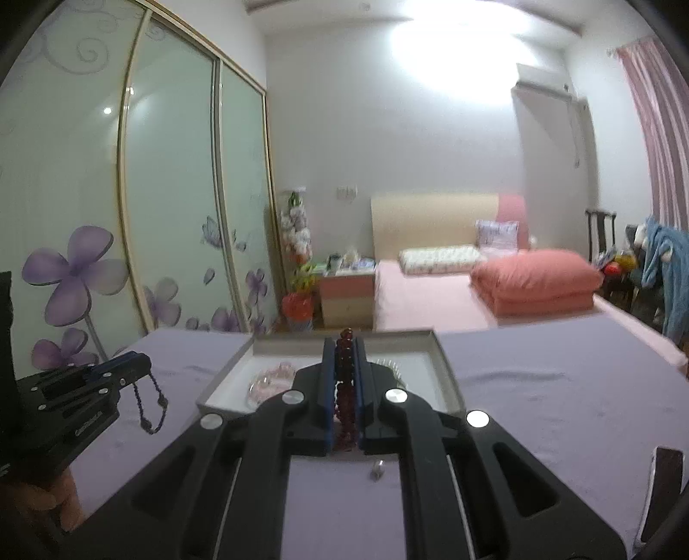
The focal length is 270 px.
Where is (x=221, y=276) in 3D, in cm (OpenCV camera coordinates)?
(-76.3, -2.7, 153.1)

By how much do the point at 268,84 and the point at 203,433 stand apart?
2.878 metres

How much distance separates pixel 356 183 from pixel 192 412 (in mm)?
2196

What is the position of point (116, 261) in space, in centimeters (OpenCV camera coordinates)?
(-84.4, -7.2, 71.2)

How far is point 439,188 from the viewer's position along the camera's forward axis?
6.961ft

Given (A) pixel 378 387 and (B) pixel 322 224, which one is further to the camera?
(B) pixel 322 224

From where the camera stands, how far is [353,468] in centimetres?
21.9

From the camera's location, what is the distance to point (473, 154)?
1989mm

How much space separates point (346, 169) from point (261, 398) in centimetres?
218.6

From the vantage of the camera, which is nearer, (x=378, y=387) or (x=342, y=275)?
(x=378, y=387)

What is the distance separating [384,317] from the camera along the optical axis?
4.231 ft

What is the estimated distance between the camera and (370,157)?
213.1cm

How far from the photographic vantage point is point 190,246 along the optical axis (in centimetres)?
123.9

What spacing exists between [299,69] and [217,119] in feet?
4.085

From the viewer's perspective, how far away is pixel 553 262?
1045 millimetres

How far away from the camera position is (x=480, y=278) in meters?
1.396

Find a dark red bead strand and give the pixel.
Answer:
(344,387)

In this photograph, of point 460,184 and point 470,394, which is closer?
point 470,394
